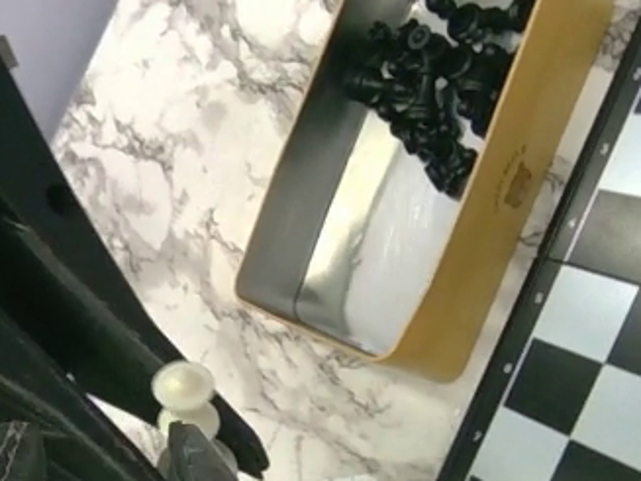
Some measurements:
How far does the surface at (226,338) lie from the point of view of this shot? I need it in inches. 20.6
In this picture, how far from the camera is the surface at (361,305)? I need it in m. 0.460
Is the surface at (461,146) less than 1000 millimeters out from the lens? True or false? true
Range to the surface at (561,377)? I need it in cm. 36.4
